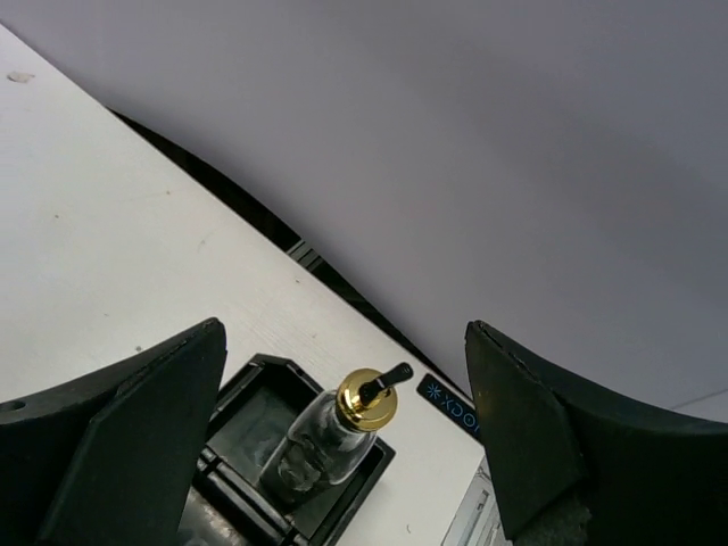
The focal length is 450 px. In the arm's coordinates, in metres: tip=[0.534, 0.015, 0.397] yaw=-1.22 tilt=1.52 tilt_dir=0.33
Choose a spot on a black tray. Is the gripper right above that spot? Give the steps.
Black tray: at (229, 512)
Going straight down, the gripper lands at: (249, 492)
Gap right in the image ≈ -0.013 m
Gap up in the image ≈ -0.013 m
Image right, in the arm's axes = (cos(yaw), sin(yaw)) = (cos(-1.22), sin(-1.22)) = (0.344, -0.939)
Image up, in the arm's axes = (-sin(yaw), cos(yaw)) = (0.939, 0.344)
Move = gap right × image right + gap up × image up = -0.013 × (0.344, -0.939) + (-0.013) × (0.939, 0.344) = (-0.017, 0.008) m
Target = tip + move = (0.534, 0.015) + (-0.017, 0.008) = (0.517, 0.023) m
Distance to move = √((-0.017)² + 0.008²) = 0.019 m
Lined up (within 0.02 m)? 0.019 < 0.02, so yes
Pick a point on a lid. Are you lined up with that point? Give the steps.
Lid: at (367, 395)
Going straight down, the gripper lands at: (249, 492)
Gap right in the image ≈ 0.041 m
Gap up in the image ≈ 0.019 m
Image right, in the arm's axes = (cos(yaw), sin(yaw)) = (cos(-1.22), sin(-1.22)) = (0.344, -0.939)
Image up, in the arm's axes = (-sin(yaw), cos(yaw)) = (0.939, 0.344)
Move = gap right × image right + gap up × image up = 0.041 × (0.344, -0.939) + 0.019 × (0.939, 0.344) = (0.032, -0.032) m
Target = tip + move = (0.534, 0.015) + (0.032, -0.032) = (0.566, -0.017) m
Distance to move = √(0.032² + (-0.032)²) = 0.045 m
Lined up (within 0.02 m)? 0.045 ≥ 0.02, so no
